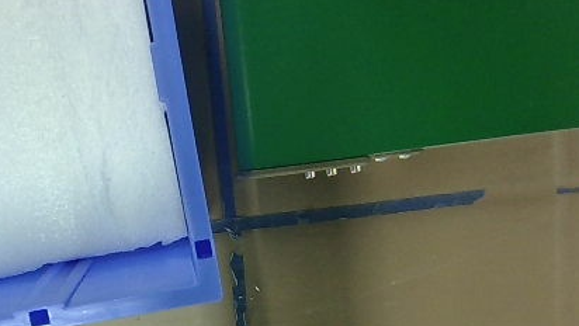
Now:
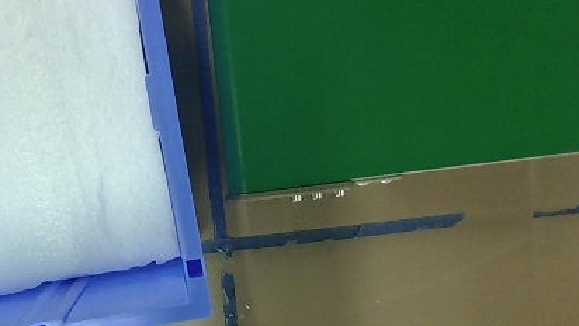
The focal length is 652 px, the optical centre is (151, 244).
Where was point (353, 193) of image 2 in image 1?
[369, 169]
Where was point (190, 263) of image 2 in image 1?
[198, 243]
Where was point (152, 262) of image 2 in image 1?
[158, 242]
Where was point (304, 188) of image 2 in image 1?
[316, 164]
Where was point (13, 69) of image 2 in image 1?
[10, 40]
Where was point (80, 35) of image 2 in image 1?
[81, 3]
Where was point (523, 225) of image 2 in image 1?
[546, 202]
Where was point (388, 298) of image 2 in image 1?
[404, 279]
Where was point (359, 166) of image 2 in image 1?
[373, 141]
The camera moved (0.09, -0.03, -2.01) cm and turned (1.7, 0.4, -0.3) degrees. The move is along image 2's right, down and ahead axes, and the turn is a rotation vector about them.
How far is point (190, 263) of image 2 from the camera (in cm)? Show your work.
Match in image 1: (198, 243)
Lens distortion: small
With the camera's turn undone = (198, 243) rotated by (-1.7, -0.4, 0.3) degrees = (193, 263)
Disparity in x = 193 - 190 = 3 px, too small to triangulate
Estimated depth ≈ 36.7 cm
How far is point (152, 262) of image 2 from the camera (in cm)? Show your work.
Match in image 1: (158, 242)
Lens distortion: small
With the camera's turn undone = (158, 242) rotated by (-1.7, -0.4, 0.3) degrees = (153, 261)
Disparity in x = 153 - 152 = 1 px, too small to triangulate
Estimated depth ≈ 47.5 cm
